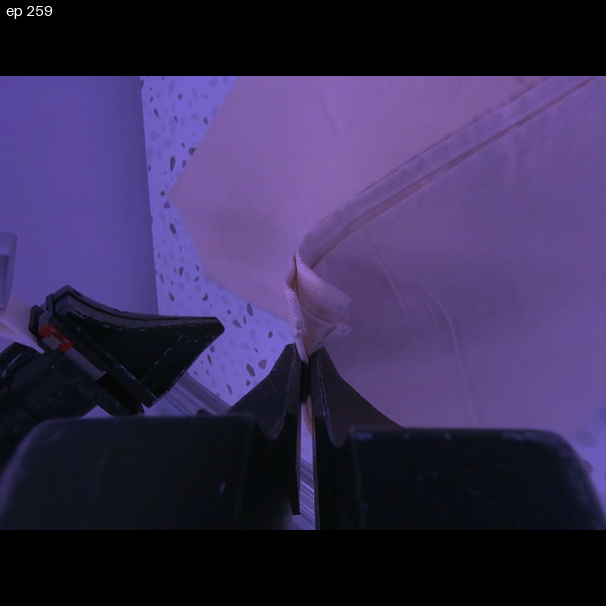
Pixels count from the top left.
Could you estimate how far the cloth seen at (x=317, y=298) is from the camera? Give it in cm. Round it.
14cm from the camera.
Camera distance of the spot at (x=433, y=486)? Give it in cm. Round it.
Its depth is about 3cm.
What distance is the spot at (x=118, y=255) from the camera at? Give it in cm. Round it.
Around 67cm.
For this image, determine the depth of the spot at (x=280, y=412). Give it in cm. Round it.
I'd estimate 8cm.
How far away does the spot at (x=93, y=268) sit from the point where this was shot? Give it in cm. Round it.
Depth: 65cm.
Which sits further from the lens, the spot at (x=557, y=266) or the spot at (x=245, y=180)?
The spot at (x=245, y=180) is more distant.
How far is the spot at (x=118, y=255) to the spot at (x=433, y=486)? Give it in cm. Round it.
It comes to 74cm.
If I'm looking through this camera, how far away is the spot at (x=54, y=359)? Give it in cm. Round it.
Its depth is about 23cm.
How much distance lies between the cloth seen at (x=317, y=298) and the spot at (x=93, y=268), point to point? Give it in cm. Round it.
Roughly 64cm in a straight line.
